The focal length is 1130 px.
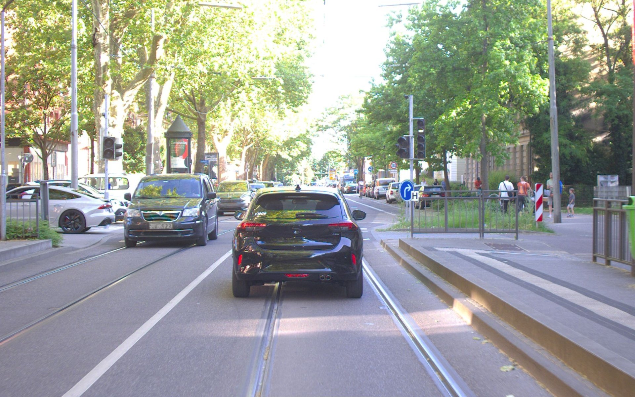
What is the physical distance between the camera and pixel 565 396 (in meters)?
7.70

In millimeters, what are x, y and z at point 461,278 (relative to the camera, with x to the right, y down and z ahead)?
(1898, 1087, 14730)

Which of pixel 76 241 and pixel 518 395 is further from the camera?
pixel 76 241

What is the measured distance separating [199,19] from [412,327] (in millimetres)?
35591

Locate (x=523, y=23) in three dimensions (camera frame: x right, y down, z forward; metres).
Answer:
(8.81, -7.16, 47.96)

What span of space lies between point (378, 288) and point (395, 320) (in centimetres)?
351

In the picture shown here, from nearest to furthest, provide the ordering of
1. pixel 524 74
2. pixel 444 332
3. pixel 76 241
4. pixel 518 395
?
pixel 518 395 → pixel 444 332 → pixel 76 241 → pixel 524 74

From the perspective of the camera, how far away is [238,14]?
148ft

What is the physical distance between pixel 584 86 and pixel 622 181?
27.3 feet

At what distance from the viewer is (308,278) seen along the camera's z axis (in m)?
13.8

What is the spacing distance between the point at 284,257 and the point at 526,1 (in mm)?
36623

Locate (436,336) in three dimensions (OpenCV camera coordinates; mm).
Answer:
(1191, 1388, 11146)

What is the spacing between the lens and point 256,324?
39.6 ft

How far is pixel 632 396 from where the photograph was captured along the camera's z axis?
6836 mm

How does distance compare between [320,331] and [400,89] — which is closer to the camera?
[320,331]

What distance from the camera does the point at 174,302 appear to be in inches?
553

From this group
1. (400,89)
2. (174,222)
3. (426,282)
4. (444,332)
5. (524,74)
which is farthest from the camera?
(400,89)

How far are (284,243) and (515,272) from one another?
3182mm

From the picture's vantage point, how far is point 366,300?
14.4m

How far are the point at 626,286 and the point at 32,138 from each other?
70.5m

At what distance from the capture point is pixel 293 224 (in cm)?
1390

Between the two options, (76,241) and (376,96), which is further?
(376,96)

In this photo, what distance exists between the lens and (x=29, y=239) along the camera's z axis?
22985mm
